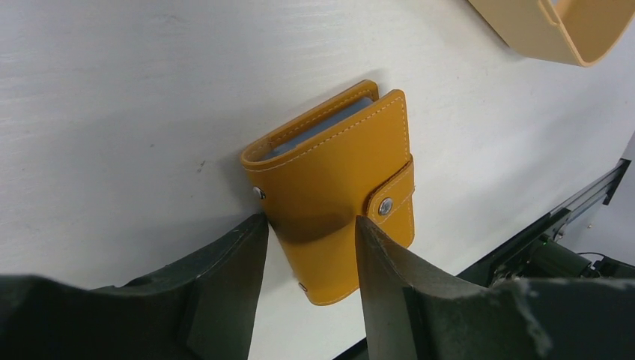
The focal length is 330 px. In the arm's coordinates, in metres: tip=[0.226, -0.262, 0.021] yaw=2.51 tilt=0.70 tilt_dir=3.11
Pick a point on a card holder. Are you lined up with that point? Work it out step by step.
Card holder: pixel (329, 165)
Going straight down, the gripper lands at: (311, 219)
Offset right in the image ~ 0.005 m
Offset up in the image ~ 0.029 m
Image right, in the arm's axes = (cos(yaw), sin(yaw)) = (cos(2.51), sin(2.51)) = (-0.807, 0.590)
Image up, in the arm's axes = (-sin(yaw), cos(yaw)) = (-0.590, -0.807)
Move = offset right * image right + offset up * image up = 0.005 * (-0.807, 0.590) + 0.029 * (-0.590, -0.807) = (-0.021, -0.020) m
New position = tip + move = (0.226, -0.262) + (-0.021, -0.020) = (0.205, -0.282) m
Distance to move = sqrt((-0.021)**2 + (-0.020)**2) = 0.029 m
Lined up (within 0.02 m)? 0.029 >= 0.02, so no
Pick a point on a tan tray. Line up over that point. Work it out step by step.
Tan tray: pixel (556, 28)
Going straight down, the gripper lands at: (311, 219)
Offset right in the image ~ 0.115 m
Offset up in the image ~ 0.078 m
Image right, in the arm's axes = (cos(yaw), sin(yaw)) = (cos(2.51), sin(2.51)) = (-0.807, 0.590)
Image up, in the arm's axes = (-sin(yaw), cos(yaw)) = (-0.590, -0.807)
Move = offset right * image right + offset up * image up = 0.115 * (-0.807, 0.590) + 0.078 * (-0.590, -0.807) = (-0.139, 0.005) m
New position = tip + move = (0.226, -0.262) + (-0.139, 0.005) = (0.087, -0.257) m
Distance to move = sqrt((-0.139)**2 + 0.005**2) = 0.139 m
Already lined up (within 0.02 m)? 0.139 >= 0.02, so no
